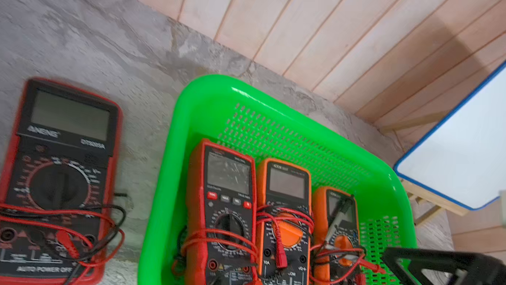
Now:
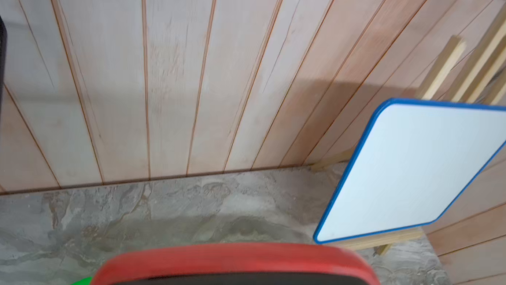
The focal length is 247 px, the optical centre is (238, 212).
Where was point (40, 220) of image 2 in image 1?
[160, 37]
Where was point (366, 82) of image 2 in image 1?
[476, 55]
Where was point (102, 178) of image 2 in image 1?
[216, 35]
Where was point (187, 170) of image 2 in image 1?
[284, 72]
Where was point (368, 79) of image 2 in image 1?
[480, 52]
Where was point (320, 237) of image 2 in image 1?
[400, 165]
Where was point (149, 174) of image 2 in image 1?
[255, 55]
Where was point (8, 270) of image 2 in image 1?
[128, 61]
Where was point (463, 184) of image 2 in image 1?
out of view
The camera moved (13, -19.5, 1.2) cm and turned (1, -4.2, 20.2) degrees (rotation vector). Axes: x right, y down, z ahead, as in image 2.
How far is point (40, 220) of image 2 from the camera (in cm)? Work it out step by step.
In image 1: (160, 37)
Lens distortion: small, but non-square pixels can throw off triangulation
Depth by eye ≈ 36.1 cm
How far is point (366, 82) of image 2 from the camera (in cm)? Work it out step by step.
In image 1: (476, 55)
Lens distortion: small, but non-square pixels can throw off triangulation
Depth by eye ≈ 41.0 cm
